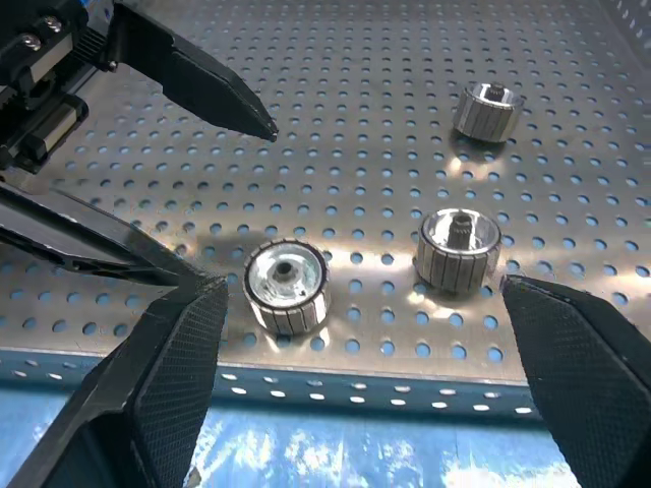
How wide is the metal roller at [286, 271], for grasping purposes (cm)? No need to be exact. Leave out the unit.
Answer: 4
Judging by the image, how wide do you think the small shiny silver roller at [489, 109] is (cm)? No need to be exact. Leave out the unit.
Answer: 3
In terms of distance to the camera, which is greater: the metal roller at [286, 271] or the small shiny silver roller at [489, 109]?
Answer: small shiny silver roller
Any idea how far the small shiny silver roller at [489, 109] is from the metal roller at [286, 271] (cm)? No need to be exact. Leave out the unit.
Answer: 15
